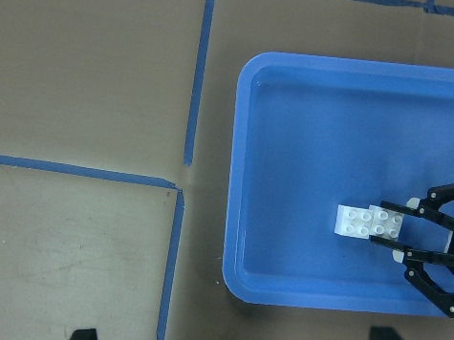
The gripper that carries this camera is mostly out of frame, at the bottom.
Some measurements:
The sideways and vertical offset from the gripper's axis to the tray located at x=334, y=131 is 0.133 m right and 0.066 m up.
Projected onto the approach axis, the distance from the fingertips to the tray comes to 0.346 m.
